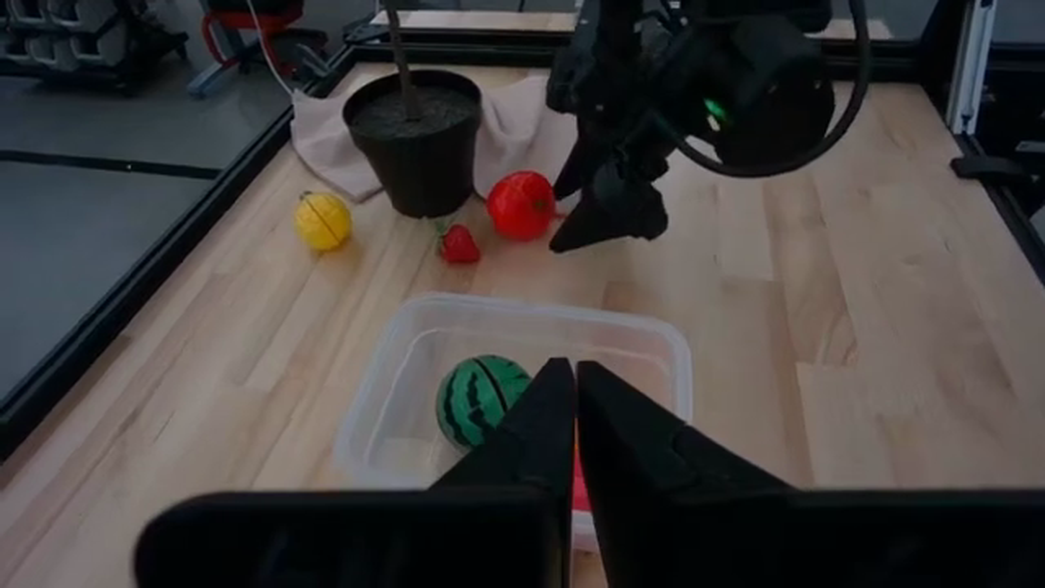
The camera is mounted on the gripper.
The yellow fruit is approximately 0.046 m in width.
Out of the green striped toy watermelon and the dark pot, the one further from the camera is the dark pot.
